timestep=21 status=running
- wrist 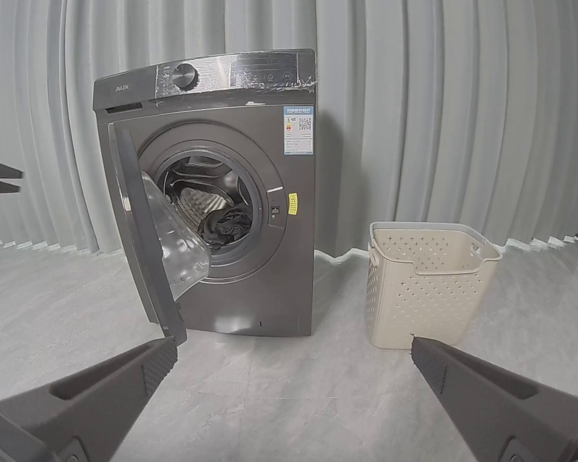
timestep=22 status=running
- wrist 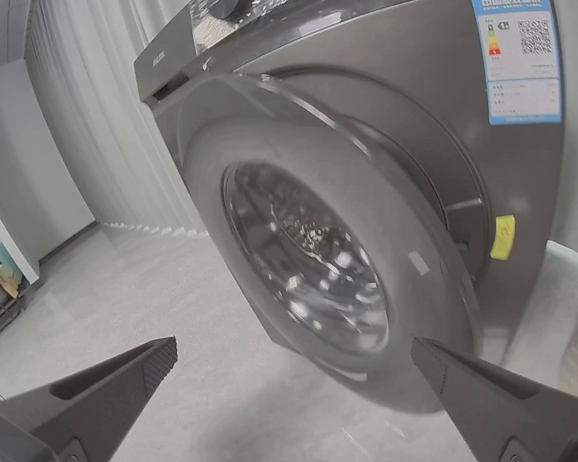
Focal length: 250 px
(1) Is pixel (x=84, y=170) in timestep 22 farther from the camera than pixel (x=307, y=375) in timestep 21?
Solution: Yes.
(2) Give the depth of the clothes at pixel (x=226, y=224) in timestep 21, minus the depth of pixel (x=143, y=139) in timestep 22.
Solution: -643 mm.
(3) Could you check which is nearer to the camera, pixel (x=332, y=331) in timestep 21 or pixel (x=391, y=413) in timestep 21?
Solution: Pixel (x=391, y=413) in timestep 21.
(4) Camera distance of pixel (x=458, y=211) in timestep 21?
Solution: Approx. 1187 mm.
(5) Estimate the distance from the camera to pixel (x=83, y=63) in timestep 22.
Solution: Approx. 1297 mm.
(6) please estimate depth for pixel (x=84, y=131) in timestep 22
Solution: Approx. 1861 mm.
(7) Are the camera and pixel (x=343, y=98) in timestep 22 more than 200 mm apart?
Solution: Yes.
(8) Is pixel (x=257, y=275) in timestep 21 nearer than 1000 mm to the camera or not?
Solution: Yes.
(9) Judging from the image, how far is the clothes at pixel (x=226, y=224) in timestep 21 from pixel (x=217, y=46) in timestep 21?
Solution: Approx. 790 mm.
